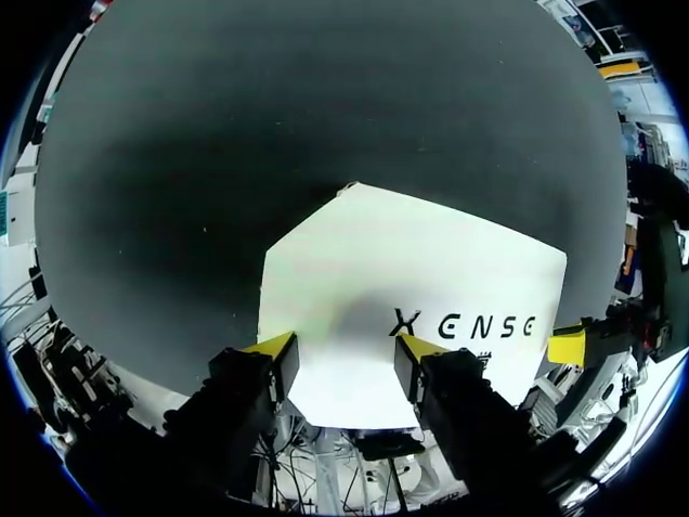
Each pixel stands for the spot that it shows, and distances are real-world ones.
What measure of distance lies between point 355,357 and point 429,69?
0.203 m

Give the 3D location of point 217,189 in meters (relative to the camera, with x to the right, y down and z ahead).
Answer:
(-0.084, -0.045, 0.130)

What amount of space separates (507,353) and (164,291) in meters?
0.281

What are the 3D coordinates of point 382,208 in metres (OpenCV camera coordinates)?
(0.018, -0.023, 0.103)

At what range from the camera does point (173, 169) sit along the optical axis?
12.2cm

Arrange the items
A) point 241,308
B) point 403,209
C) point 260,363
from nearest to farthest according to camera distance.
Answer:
point 260,363, point 403,209, point 241,308

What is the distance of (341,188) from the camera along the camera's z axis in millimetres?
138

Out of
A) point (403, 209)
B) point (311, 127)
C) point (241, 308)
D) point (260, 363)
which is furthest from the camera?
point (241, 308)

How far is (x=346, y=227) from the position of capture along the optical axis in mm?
102

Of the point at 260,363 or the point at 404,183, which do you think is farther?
the point at 404,183

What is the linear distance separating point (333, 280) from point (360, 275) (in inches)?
0.50

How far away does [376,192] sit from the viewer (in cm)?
10.2

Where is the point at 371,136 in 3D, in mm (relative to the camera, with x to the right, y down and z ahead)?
(17, -78, 131)

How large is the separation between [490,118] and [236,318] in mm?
254

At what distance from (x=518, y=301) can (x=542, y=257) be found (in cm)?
4.2

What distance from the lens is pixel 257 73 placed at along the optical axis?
0.111 metres

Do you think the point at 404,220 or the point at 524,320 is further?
the point at 524,320

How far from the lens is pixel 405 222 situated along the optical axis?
0.106 meters

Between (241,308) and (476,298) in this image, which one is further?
(241,308)

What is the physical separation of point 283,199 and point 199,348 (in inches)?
5.68

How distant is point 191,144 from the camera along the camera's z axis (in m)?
0.119

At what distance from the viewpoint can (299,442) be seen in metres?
0.843

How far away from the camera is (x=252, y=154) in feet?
0.417
